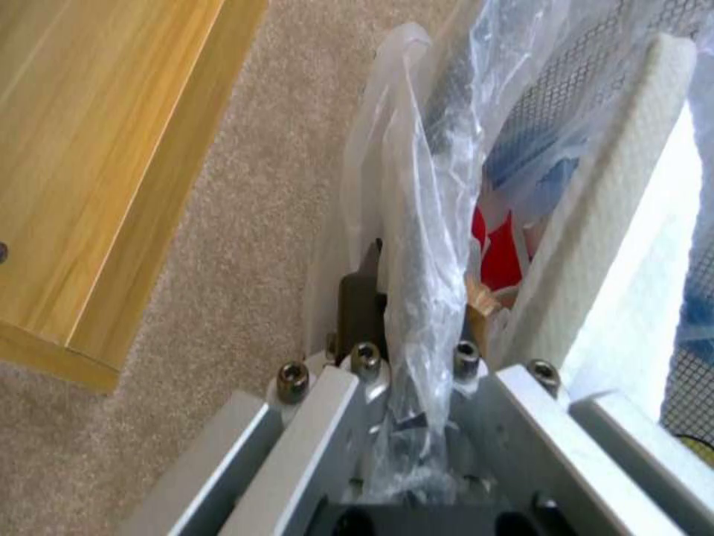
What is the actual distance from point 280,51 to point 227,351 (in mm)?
263

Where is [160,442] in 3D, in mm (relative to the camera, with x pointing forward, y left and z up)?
(337, 183, -121)

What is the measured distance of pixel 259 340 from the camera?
1.209 feet

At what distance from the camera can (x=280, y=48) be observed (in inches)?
16.70

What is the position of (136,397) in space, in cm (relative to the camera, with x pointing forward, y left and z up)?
(33.2, 20.2, -8.8)

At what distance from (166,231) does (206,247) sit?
0.131 feet

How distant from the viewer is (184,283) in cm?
33.9

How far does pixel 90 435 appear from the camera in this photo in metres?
0.321

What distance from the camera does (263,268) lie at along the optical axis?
1.236ft

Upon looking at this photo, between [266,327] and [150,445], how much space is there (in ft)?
0.433

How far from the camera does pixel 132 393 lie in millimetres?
331

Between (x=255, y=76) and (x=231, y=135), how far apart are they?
6.1 centimetres

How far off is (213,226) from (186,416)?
0.460ft

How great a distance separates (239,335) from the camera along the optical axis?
1.191 ft

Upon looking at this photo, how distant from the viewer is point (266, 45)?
408 mm

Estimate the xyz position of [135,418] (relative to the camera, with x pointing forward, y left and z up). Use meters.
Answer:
(0.333, 0.203, -0.102)

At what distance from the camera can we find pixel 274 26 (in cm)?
41.6

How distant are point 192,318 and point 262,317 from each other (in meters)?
0.066
